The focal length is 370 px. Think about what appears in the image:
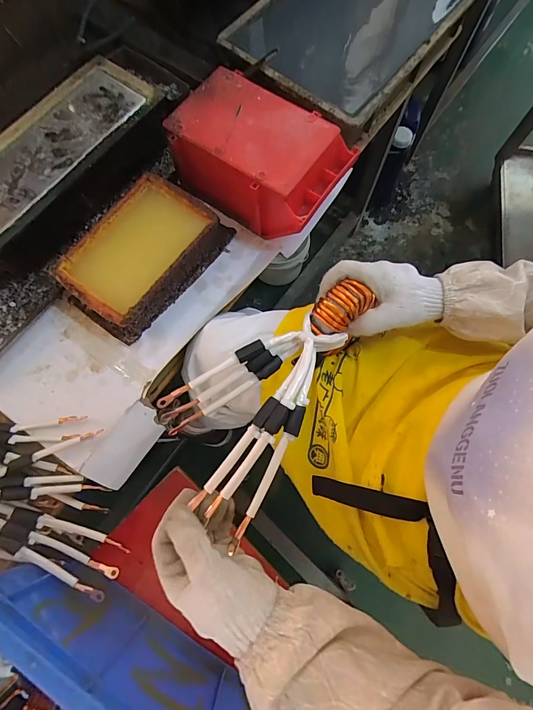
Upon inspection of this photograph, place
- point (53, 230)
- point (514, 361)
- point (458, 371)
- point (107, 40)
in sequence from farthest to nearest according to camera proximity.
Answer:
point (107, 40)
point (53, 230)
point (458, 371)
point (514, 361)

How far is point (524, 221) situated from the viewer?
138.9 centimetres

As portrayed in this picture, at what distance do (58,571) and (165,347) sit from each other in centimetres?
29.4

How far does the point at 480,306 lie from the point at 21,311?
0.596 metres

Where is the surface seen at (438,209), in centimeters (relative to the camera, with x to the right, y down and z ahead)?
(71.0, -60.1, 147.3)

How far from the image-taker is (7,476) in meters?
0.472

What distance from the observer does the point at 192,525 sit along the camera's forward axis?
326 millimetres

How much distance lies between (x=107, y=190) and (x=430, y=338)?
50.6 centimetres

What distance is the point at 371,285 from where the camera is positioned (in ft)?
1.294

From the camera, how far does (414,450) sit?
0.404 m

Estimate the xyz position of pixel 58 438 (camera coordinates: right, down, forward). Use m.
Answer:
(-0.266, 0.106, 0.488)

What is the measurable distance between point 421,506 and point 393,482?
0.113 feet

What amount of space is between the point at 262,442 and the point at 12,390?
0.380m

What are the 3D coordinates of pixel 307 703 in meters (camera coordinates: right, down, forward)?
(0.031, 0.259, 0.291)

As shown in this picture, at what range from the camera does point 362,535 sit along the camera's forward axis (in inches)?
16.89

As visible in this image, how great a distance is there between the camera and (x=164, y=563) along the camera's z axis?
1.084 feet

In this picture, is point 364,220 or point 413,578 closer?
point 413,578

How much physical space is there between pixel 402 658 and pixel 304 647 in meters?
0.100

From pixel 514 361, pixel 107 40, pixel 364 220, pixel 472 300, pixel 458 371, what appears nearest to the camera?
pixel 514 361

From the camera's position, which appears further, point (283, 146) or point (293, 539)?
point (293, 539)

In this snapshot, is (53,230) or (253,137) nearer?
(253,137)

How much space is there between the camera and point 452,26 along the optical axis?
629 millimetres

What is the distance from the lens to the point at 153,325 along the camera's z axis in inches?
20.80
